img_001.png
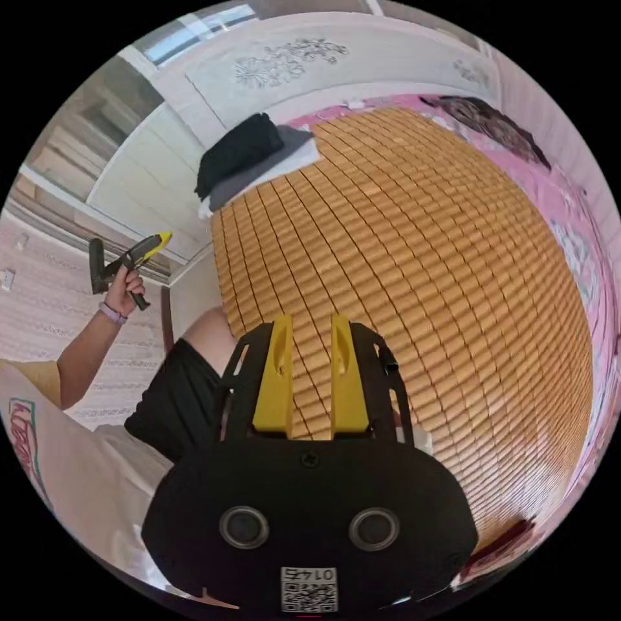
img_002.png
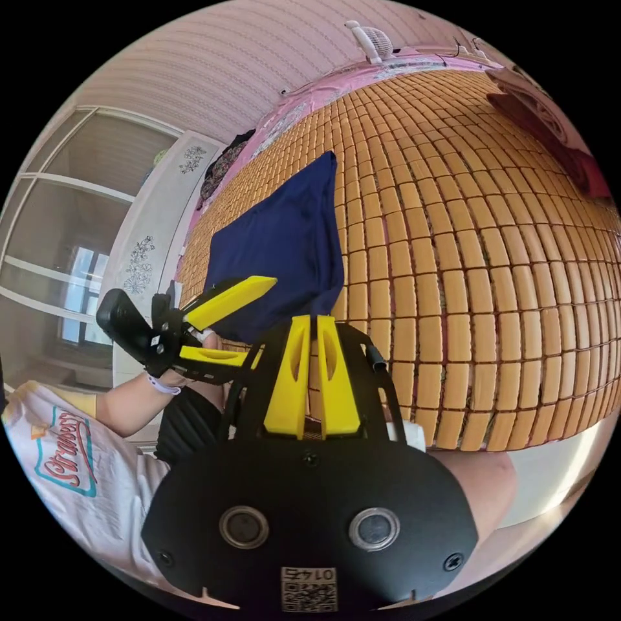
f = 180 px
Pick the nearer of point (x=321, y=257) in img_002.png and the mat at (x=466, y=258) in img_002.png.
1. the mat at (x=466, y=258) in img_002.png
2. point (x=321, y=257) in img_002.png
1
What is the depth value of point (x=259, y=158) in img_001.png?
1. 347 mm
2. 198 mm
1
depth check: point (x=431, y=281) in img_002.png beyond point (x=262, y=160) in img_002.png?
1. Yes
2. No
2
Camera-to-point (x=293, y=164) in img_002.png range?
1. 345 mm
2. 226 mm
1
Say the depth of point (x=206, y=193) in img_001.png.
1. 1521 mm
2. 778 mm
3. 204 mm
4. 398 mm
4
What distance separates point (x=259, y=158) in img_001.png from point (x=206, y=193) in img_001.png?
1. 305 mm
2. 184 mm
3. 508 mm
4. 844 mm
2
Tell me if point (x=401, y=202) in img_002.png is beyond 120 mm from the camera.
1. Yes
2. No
1
